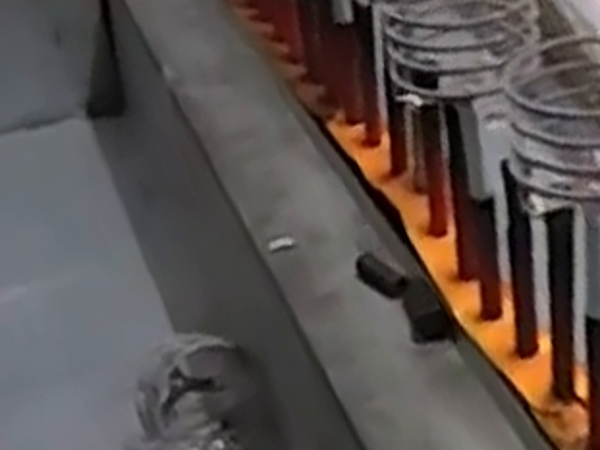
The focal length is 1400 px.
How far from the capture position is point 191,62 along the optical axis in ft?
4.805

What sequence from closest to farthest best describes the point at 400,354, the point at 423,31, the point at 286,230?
the point at 423,31 → the point at 400,354 → the point at 286,230

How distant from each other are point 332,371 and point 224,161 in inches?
12.04

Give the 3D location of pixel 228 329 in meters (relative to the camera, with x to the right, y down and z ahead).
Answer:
(-0.058, 0.085, 1.169)

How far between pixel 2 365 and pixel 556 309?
632 mm

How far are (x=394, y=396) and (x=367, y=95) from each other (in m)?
0.303

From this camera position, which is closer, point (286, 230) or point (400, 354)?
point (400, 354)

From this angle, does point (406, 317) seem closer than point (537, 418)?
No

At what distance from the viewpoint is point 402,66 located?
83.8 centimetres

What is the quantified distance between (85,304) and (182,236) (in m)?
0.120

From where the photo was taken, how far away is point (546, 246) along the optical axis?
0.770 meters

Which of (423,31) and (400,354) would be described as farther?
(400,354)

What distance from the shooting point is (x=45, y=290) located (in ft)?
4.367

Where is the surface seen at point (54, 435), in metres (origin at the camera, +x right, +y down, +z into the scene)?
(-0.195, 0.168, 1.166)

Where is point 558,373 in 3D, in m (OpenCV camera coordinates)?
(0.157, 0.090, 0.844)

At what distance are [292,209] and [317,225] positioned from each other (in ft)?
0.073

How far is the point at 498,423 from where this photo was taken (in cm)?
86.4

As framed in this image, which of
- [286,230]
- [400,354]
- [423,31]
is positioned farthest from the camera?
[286,230]

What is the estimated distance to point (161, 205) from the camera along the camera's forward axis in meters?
1.289

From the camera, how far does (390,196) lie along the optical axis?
105.2 centimetres

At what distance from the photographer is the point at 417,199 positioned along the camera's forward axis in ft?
3.362

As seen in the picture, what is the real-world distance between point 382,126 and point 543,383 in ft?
1.025

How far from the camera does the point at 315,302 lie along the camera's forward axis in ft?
3.242
